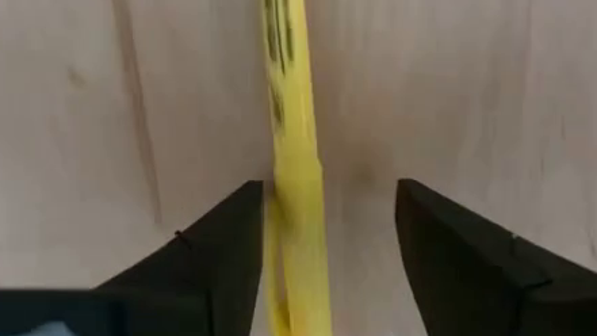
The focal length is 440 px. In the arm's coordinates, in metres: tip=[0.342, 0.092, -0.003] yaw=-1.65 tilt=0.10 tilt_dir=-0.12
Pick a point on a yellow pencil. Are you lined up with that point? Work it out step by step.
Yellow pencil: pixel (287, 95)
Spot straight below the gripper: (329, 195)
Gap right in the image ≈ -0.010 m
Gap up in the image ≈ 0.026 m
Image right, in the arm's axes = (cos(yaw), sin(yaw)) = (cos(-1.65), sin(-1.65)) = (-0.079, -0.997)
Image up, in the arm's axes = (-sin(yaw), cos(yaw)) = (0.997, -0.079)
Move = gap right × image right + gap up × image up = -0.010 × (-0.079, -0.997) + 0.026 × (0.997, -0.079) = (0.027, 0.008) m
New position = tip + move = (0.342, 0.092) + (0.027, 0.008) = (0.369, 0.100) m
Length of the move = √(0.027² + 0.008²) = 0.028 m
Lined up (within 0.02 m)? 0.028 ≥ 0.02, so no
